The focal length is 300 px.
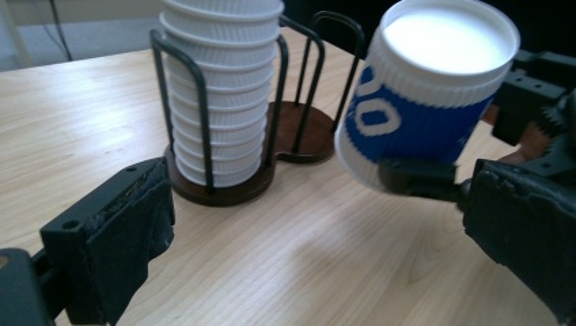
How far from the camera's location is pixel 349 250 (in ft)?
0.81

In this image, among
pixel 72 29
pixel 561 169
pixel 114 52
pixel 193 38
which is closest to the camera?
pixel 561 169

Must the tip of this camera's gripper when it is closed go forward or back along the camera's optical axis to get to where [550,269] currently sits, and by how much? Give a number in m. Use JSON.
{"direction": "back", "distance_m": 0.046}

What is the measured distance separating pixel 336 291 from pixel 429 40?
0.17 metres

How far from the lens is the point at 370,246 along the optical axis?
0.827ft

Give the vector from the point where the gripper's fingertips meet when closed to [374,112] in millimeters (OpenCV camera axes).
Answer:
(34, -28, 40)

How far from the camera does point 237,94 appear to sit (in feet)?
0.66

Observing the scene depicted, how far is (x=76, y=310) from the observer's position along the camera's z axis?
60 millimetres

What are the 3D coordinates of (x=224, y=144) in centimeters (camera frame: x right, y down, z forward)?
(-4.8, -1.4, 22.5)

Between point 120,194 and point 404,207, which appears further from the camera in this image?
point 404,207

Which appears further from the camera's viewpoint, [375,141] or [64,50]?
[64,50]

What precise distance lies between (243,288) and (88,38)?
7.309 feet

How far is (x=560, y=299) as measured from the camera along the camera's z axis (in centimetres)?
6.4

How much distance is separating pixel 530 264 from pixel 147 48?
2198 mm

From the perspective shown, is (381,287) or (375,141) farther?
(381,287)

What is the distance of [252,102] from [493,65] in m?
0.14

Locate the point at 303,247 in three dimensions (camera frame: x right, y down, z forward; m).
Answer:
(0.013, 0.069, 0.241)

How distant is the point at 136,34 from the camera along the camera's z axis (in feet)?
6.62

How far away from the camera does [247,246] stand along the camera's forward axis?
0.764ft

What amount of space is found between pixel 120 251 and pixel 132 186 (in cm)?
1.5

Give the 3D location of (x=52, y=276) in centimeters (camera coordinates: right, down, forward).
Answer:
(-4.4, 2.1, 5.5)

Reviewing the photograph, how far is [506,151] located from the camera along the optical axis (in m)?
0.41

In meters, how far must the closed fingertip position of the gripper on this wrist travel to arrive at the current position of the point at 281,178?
0.18

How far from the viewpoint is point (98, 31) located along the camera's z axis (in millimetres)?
1946

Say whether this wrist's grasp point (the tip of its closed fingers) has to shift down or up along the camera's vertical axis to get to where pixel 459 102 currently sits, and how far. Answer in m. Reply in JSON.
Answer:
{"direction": "up", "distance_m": 0.029}

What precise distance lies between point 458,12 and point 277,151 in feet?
0.65

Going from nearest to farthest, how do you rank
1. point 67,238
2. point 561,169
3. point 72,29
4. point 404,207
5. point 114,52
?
1. point 67,238
2. point 561,169
3. point 404,207
4. point 114,52
5. point 72,29
